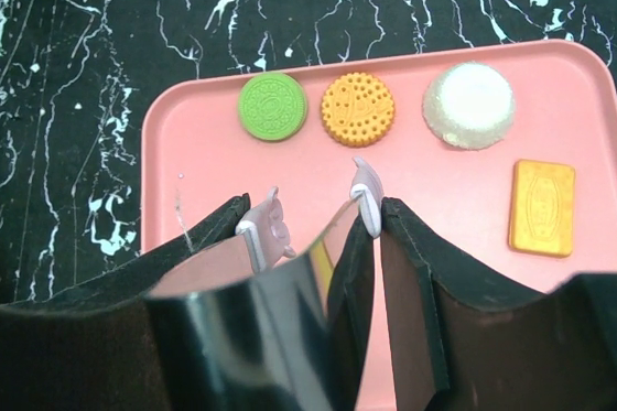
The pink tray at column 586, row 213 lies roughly 22 cm from the fingertips.
